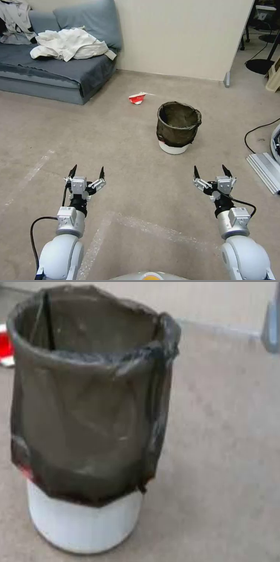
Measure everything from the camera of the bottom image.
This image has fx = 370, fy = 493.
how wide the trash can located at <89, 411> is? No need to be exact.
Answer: 23 cm.
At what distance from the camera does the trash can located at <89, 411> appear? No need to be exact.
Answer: 45 cm.
